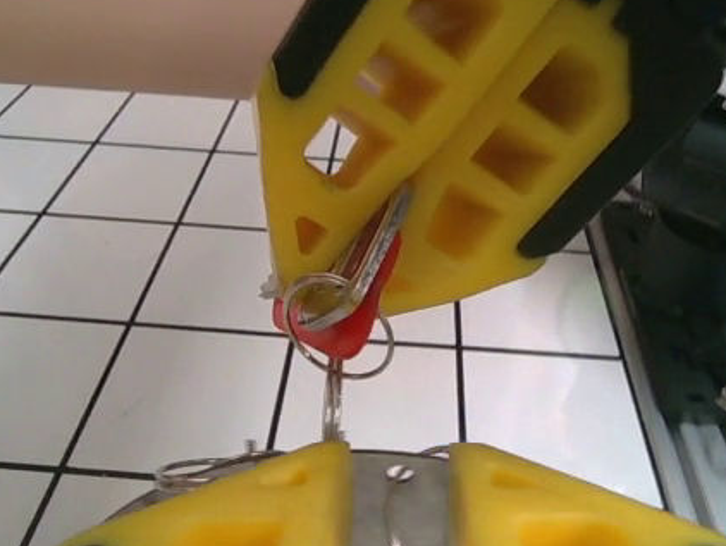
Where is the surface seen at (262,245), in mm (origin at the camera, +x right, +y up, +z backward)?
(-70, 20, -479)

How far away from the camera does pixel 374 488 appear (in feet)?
0.326

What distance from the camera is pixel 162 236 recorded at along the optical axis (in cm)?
48.3

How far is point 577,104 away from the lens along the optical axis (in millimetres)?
95

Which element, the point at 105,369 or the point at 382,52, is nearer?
the point at 382,52

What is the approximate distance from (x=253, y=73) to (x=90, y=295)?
13.83 inches

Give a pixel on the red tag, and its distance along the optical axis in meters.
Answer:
(351, 331), 0.100 meters

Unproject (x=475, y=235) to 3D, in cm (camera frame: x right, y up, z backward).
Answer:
(1.7, 0.6, -10.4)

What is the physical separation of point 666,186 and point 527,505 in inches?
13.06

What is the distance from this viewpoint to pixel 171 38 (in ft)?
2.244

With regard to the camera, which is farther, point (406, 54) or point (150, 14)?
point (150, 14)

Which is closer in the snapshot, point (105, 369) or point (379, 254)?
point (379, 254)

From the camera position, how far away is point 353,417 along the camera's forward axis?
0.374m

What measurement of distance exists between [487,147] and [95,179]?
493mm

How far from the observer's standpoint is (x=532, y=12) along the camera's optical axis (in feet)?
0.279

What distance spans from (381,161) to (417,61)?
0.049 feet

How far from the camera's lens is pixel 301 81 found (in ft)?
0.293

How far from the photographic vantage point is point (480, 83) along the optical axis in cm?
8.9

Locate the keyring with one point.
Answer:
[391,495]
